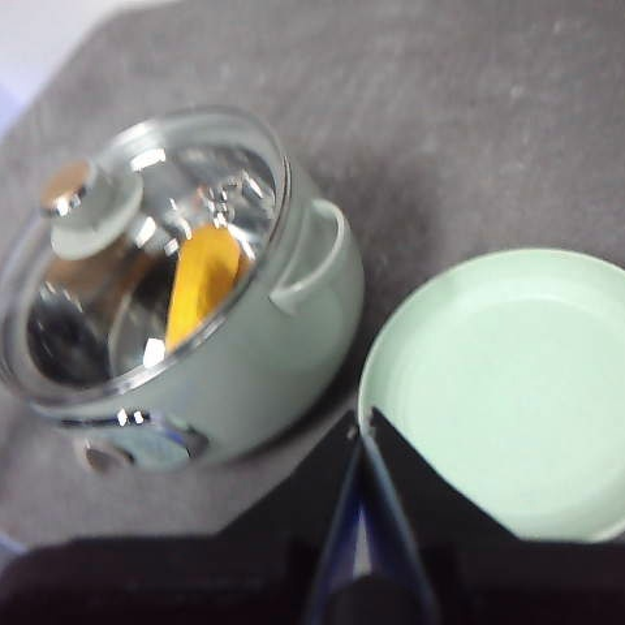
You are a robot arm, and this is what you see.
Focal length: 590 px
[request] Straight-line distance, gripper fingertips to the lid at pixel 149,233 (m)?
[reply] 0.399 m.
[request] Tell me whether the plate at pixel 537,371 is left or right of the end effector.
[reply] Right.
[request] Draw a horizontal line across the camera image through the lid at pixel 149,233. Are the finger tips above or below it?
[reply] Below.
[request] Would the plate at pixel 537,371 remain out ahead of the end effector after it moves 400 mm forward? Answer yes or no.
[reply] No.
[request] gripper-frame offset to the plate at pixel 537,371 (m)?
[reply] Right by 0.112 m / down by 0.100 m / forward by 0.221 m.
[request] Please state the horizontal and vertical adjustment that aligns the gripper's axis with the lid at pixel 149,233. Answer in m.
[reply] Left by 0.174 m / down by 0.043 m.
